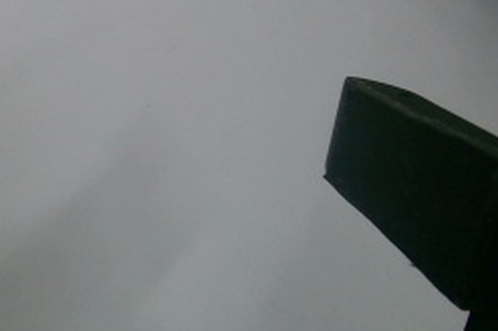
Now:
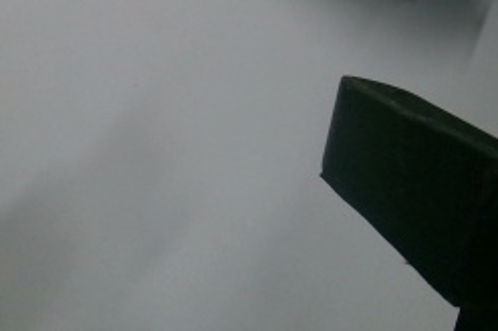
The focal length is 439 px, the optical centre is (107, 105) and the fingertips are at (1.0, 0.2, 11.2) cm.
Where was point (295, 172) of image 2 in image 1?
[311, 184]
